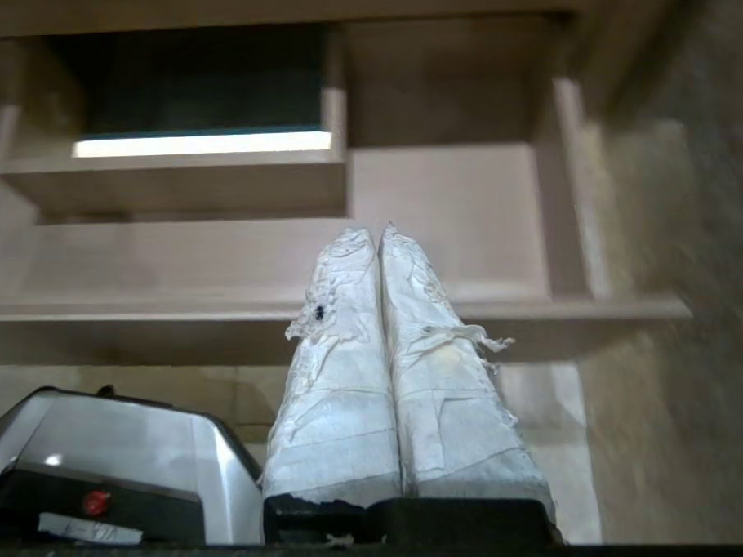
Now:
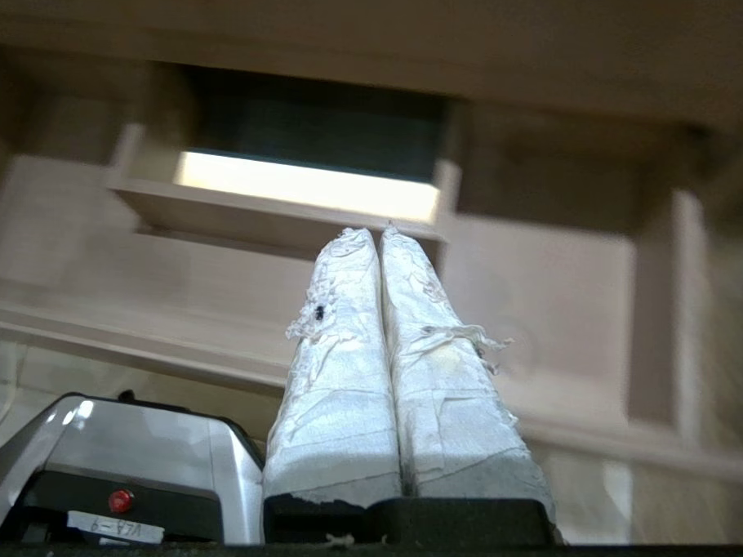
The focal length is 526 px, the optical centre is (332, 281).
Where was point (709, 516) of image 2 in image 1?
[646, 389]
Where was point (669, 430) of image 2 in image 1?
[587, 296]
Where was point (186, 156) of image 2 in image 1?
[78, 142]
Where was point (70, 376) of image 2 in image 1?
[2, 398]
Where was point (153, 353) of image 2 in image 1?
[46, 314]
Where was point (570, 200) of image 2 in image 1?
[464, 117]
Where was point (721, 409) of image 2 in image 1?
[639, 285]
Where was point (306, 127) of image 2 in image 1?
[198, 95]
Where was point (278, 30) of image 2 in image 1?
out of view
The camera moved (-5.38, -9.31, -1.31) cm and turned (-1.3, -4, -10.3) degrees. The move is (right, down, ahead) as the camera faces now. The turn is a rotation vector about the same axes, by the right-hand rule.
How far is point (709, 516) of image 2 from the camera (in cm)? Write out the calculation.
Match in image 1: (646, 389)
Lens distortion: small
Corrected for the turn = (646, 389) rotated by (1.3, 4, 10.3) degrees = (671, 441)
Shift in y = 441 − 516 = -75 px
Pixels from centre = 441 − 281 = 160 px
Depth = (focal length × move down − pixels from centre × move ahead) / shift = (526 × (-9.31) − 160 × (-1.31)) / (-75) = (-4897.06 − (-209.6)) / (-75) = -4687.46 / (-75) = 62.5 cm
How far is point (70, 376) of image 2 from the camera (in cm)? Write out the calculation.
Match in image 1: (2, 398)
Lens distortion: small
Corrected for the turn = (2, 398) rotated by (1.3, 4, 10.3) degrees = (38, 326)
Shift in y = 326 − 376 = -50 px
Pixels from centre = 326 − 281 = 45 px
Depth = (focal length × move down − pixels from centre × move ahead) / shift = (526 × (-9.31) − 45 × (-1.31)) / (-50) = (-4897.06 − (-58.95)) / (-50) = -4838.11 / (-50) = 96.8 cm
